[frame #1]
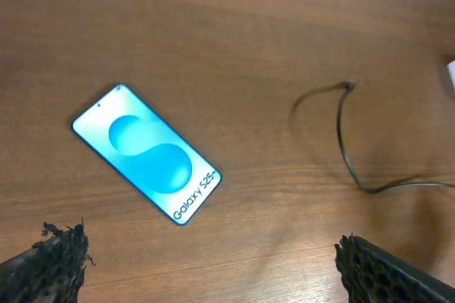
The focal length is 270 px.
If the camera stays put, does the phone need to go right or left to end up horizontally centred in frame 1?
Right

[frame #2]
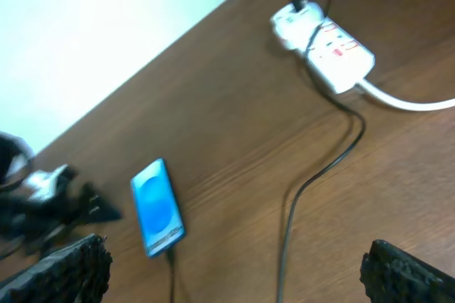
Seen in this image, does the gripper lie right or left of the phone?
Right

